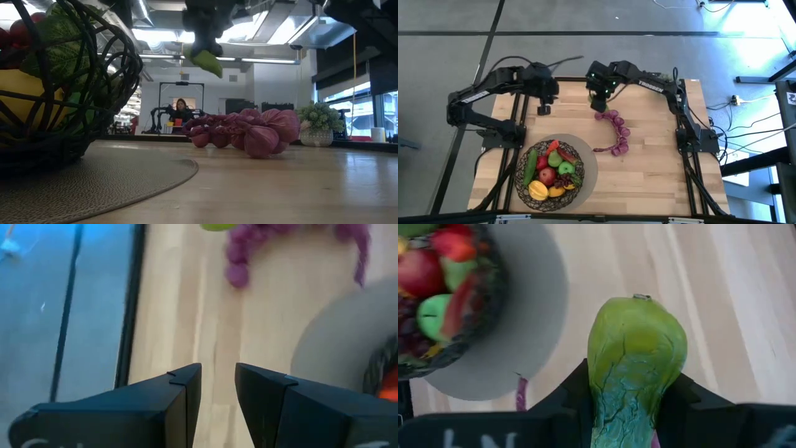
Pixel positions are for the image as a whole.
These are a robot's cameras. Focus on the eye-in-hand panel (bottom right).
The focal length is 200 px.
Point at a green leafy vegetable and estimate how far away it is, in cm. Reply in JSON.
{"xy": [637, 358], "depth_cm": 7.1}
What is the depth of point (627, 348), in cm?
7.1
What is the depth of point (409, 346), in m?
0.281
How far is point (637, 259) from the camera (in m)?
0.311
